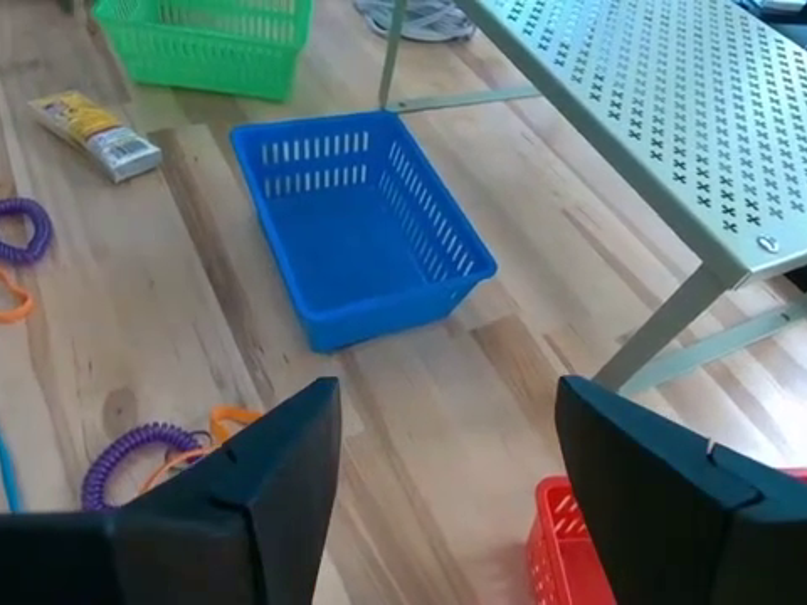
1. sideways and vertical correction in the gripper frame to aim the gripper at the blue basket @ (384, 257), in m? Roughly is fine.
left by 0.03 m and down by 0.05 m
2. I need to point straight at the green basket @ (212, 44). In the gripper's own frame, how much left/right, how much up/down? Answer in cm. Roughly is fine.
left by 16 cm and up by 9 cm
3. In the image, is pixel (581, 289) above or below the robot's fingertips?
above
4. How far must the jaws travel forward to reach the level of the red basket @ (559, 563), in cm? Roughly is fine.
approx. 7 cm
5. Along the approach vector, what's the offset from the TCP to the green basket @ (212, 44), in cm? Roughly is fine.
approx. 36 cm
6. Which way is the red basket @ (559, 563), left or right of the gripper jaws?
right
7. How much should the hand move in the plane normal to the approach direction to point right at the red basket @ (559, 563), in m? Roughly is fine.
right by 0.05 m and down by 0.12 m
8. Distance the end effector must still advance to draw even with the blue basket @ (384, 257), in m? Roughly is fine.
approx. 0.26 m
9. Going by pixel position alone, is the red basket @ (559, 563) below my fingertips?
yes
